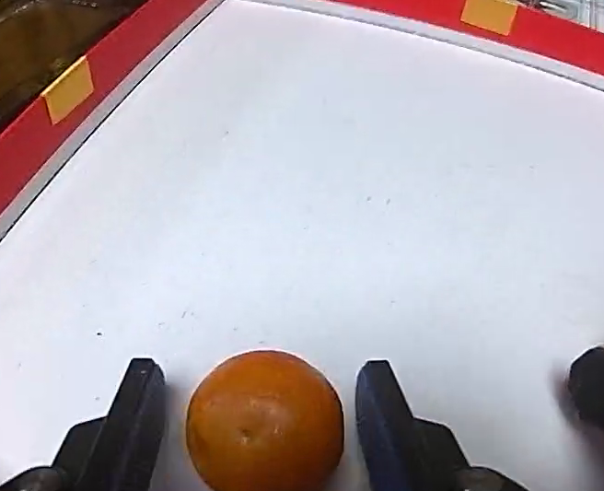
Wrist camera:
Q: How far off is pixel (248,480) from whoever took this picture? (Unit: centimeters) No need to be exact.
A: 10
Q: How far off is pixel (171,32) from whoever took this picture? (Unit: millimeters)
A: 226
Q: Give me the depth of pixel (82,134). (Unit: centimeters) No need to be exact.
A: 18
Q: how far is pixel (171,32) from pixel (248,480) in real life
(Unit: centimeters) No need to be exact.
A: 19
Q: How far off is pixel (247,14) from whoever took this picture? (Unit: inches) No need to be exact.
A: 10
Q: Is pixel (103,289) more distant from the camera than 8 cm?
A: yes
